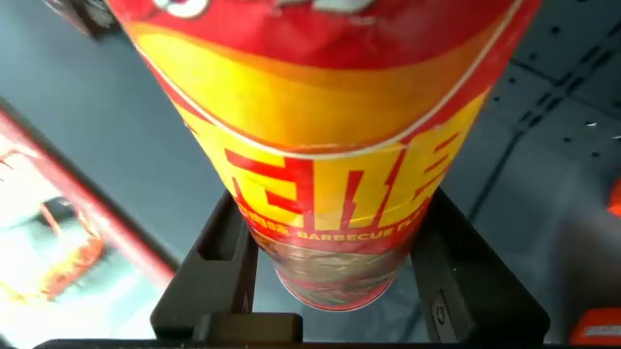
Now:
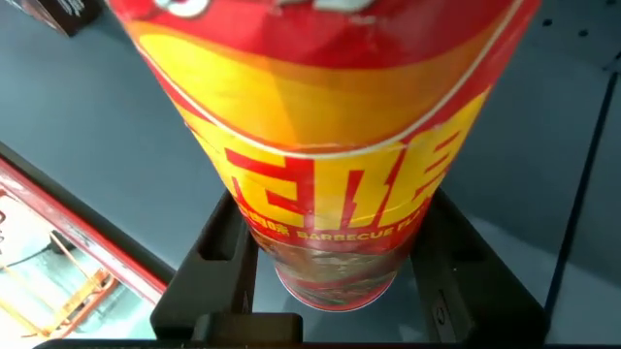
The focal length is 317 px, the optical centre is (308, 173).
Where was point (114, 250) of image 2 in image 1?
[113, 220]
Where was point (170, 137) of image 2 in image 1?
[167, 137]
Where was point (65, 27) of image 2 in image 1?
[94, 34]
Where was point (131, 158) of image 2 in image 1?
[134, 150]
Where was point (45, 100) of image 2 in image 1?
[69, 93]
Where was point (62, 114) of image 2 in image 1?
[82, 107]
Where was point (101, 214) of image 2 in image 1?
[105, 191]
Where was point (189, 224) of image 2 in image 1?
[173, 207]
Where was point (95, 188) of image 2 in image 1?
[103, 170]
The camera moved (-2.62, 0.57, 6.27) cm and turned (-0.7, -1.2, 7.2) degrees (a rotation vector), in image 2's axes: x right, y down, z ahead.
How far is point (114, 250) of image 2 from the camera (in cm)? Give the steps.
In image 1: (113, 220)
Lens distortion: small
Without the rotation = (113, 220) rotated by (0.7, 1.2, -7.2) degrees = (129, 239)
Shift in x = 129 - 114 = 15 px
Pixels from centre = 129 - 308 = -179 px
Depth = (focal length * move right - pixels from centre * move ahead) / shift = (317 * (-2.62) - (-179) * 6.27) / 15 = (-830.54 - (-1122.33)) / 15 = 291.79 / 15 = 19.5 cm
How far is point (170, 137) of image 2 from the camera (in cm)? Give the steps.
In image 1: (167, 137)
Lens distortion: small
Without the rotation = (167, 137) rotated by (0.7, 1.2, -7.2) degrees = (171, 151)
Shift in y = 151 - 137 = 14 px
Pixels from centre = 151 - 173 = -22 px
Depth = (focal length * move down - pixels from centre * move ahead) / shift = (317 * 0.57 - (-22) * 6.27) / 14 = (180.69 - (-137.94)) / 14 = 318.63 / 14 = 22.8 cm
